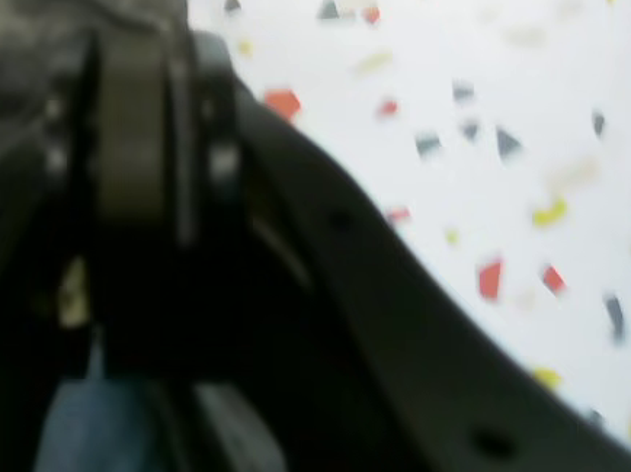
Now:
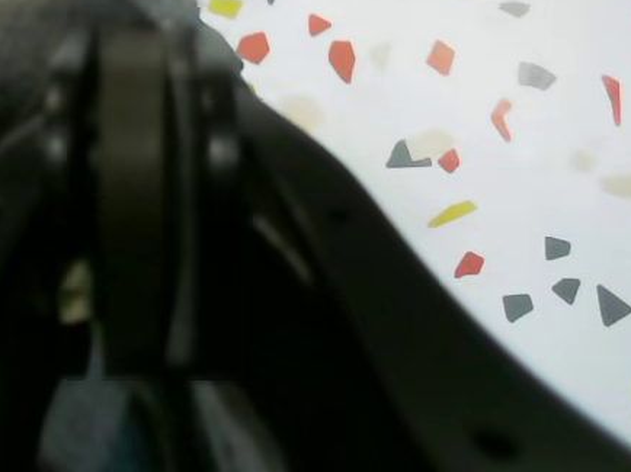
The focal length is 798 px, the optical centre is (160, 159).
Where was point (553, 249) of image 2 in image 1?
[459, 92]
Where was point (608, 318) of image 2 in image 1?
[503, 153]
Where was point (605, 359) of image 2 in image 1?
[499, 190]
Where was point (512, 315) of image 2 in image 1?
[423, 153]
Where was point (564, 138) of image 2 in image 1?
out of view
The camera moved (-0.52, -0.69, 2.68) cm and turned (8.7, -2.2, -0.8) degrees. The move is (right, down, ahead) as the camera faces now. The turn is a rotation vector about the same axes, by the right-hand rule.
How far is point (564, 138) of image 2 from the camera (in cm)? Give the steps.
Match in image 1: out of view, so can't triangulate
Depth ≈ 21.3 cm
